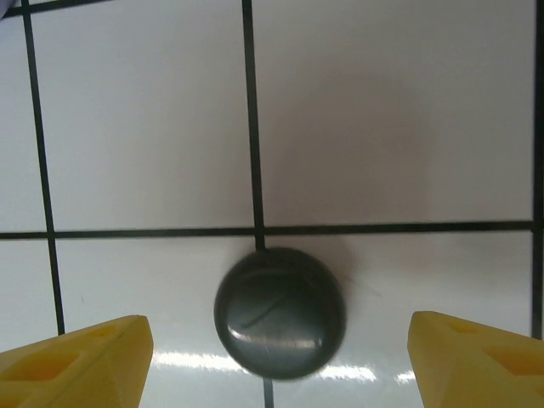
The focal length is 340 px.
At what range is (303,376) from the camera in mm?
122

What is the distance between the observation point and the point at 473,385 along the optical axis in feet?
0.21

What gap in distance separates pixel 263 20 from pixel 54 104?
0.324ft

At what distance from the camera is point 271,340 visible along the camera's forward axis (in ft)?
0.40

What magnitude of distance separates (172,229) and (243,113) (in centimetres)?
5.7

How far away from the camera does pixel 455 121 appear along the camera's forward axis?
4.65 inches

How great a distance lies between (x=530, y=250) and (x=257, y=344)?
0.10 metres

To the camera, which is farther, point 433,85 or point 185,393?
point 185,393

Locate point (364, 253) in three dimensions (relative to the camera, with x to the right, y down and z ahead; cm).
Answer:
(3.5, 1.8, 12.8)

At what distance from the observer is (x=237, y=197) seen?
0.446 feet

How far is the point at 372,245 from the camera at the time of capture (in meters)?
0.13

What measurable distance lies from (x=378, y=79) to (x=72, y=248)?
14.9cm

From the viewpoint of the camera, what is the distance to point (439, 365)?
77 mm

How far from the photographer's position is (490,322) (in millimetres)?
122

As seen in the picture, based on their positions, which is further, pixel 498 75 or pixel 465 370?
pixel 498 75

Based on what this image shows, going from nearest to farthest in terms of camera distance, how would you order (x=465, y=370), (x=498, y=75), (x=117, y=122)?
(x=465, y=370), (x=498, y=75), (x=117, y=122)

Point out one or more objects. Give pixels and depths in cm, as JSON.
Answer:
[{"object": "black case", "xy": [280, 314], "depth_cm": 12.1}]

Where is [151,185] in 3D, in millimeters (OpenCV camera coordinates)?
(-51, -9, 143)
